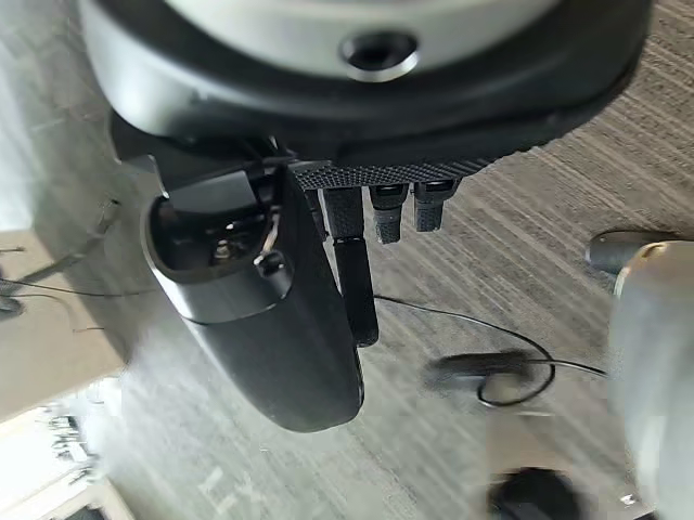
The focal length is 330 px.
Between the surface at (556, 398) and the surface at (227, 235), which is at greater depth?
the surface at (556, 398)
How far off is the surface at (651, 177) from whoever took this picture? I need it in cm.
around 50.1cm
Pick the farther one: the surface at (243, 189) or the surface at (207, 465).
the surface at (207, 465)
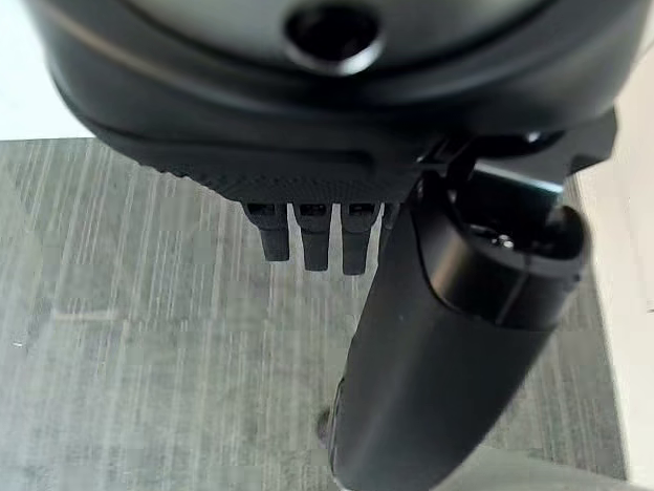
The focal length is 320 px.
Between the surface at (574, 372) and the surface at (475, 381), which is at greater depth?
the surface at (574, 372)
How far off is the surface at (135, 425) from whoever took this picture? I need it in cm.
around 48.6cm
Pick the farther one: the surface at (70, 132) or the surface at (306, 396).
the surface at (70, 132)
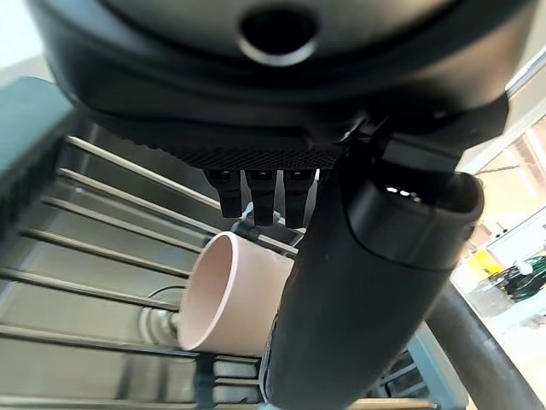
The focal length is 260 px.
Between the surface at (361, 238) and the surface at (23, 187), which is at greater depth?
the surface at (23, 187)
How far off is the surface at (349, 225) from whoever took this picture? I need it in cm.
around 6.0cm
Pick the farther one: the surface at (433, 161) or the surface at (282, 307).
the surface at (282, 307)
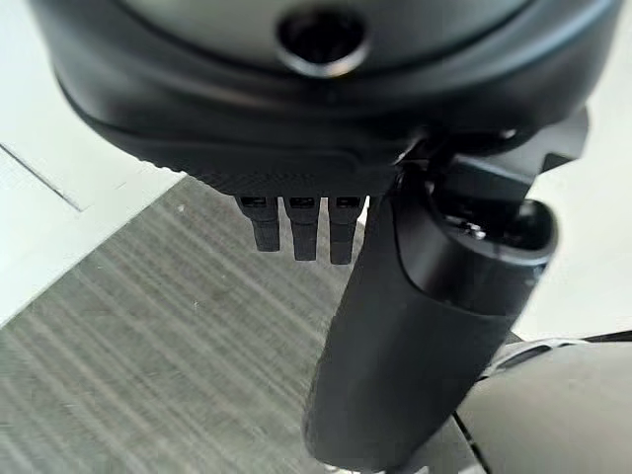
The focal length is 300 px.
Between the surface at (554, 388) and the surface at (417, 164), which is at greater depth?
the surface at (554, 388)
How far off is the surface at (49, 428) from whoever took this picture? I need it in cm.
around 41.0cm
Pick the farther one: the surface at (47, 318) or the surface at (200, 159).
the surface at (47, 318)
